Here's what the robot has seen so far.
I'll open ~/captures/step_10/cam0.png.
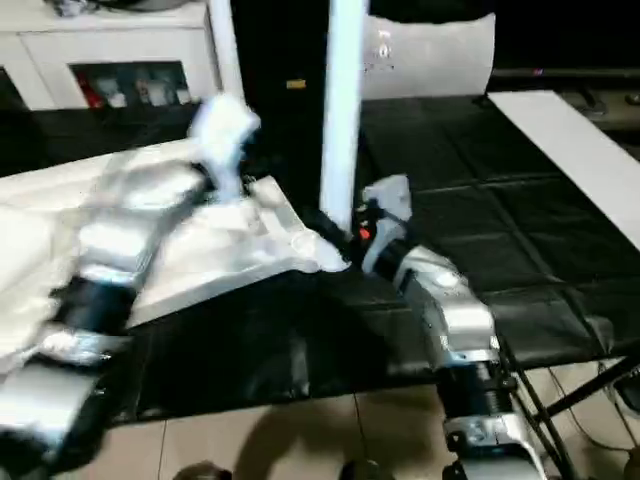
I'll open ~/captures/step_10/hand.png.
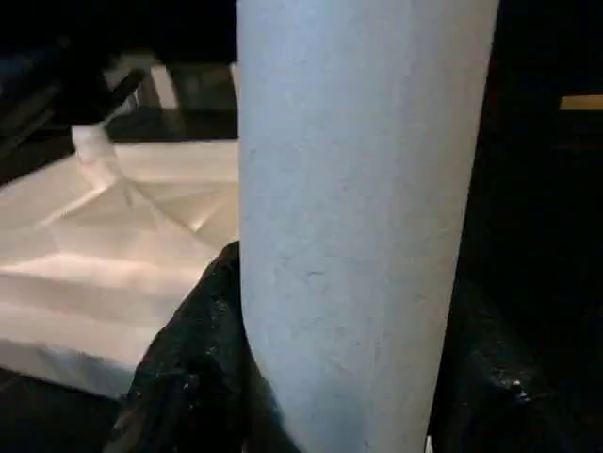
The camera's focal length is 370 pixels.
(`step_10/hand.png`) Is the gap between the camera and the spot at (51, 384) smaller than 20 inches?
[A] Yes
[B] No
[A] Yes
